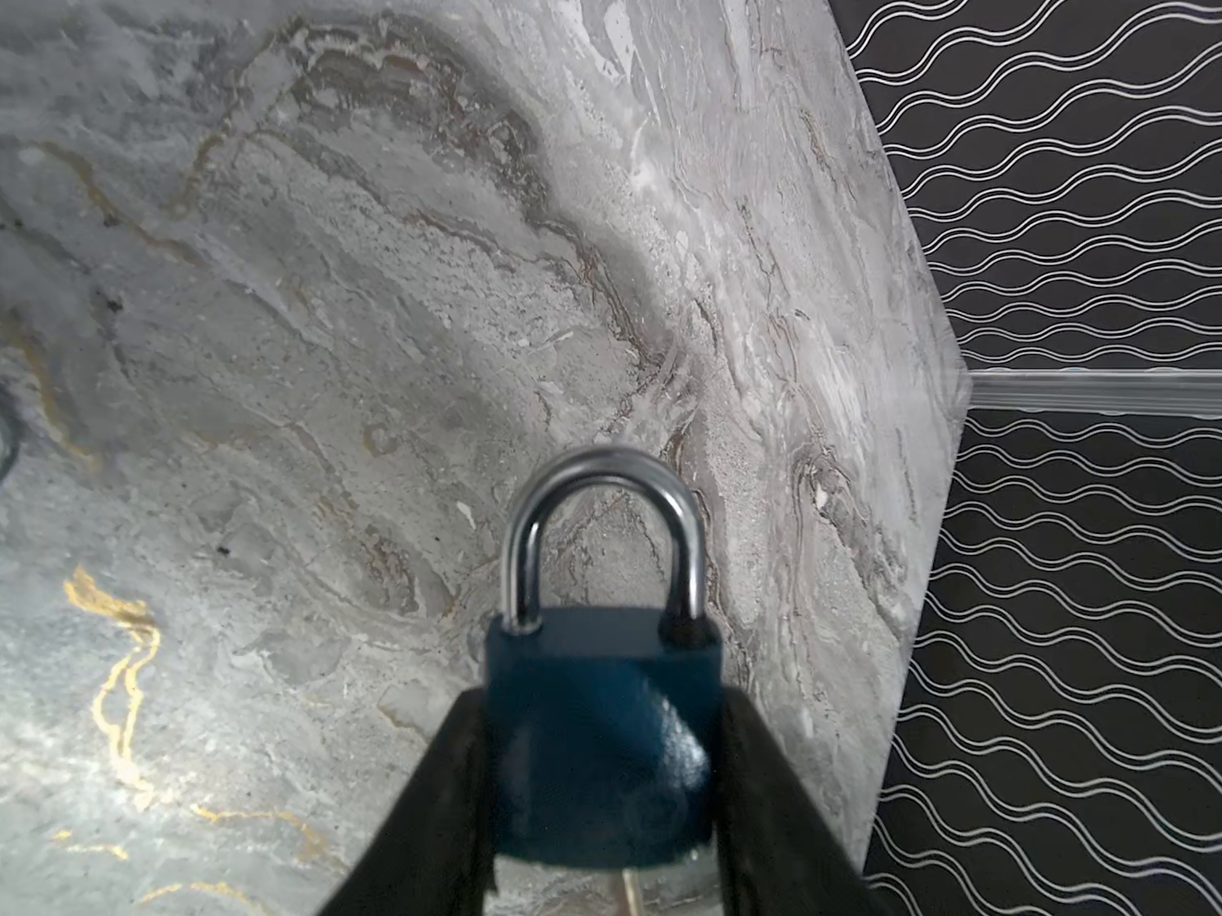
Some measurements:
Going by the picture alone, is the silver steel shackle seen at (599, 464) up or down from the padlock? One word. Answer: Up.
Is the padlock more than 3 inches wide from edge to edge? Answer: No.
